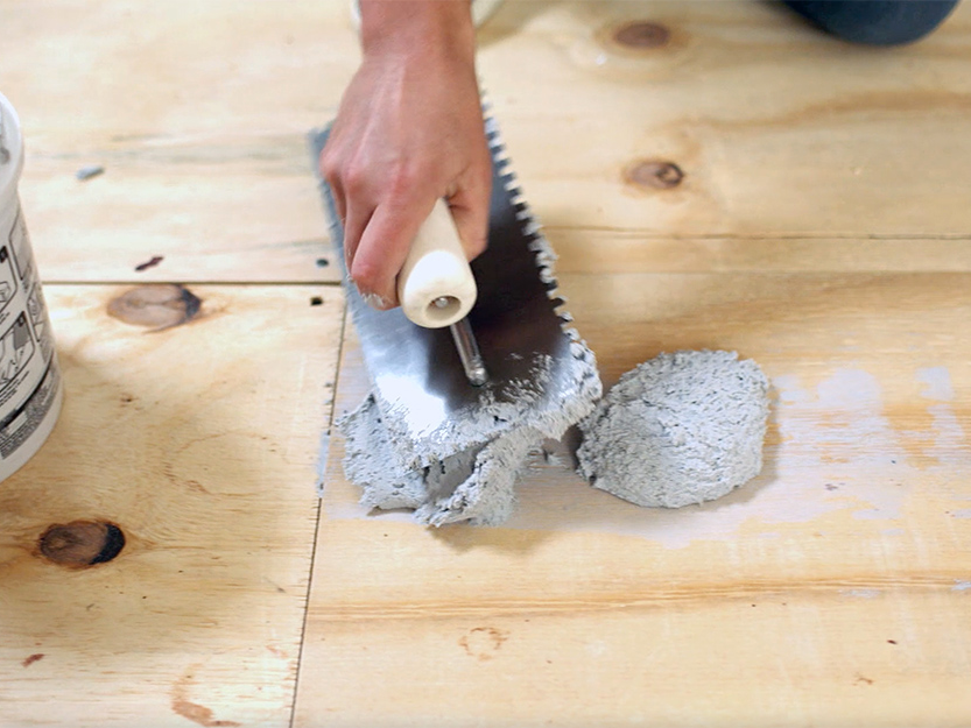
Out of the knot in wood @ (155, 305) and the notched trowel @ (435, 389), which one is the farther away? the knot in wood
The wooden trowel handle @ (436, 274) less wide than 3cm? Nope
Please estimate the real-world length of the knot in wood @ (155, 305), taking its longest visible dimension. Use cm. It's 6.3cm long.
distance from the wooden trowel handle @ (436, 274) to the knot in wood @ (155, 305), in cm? ~30.5cm
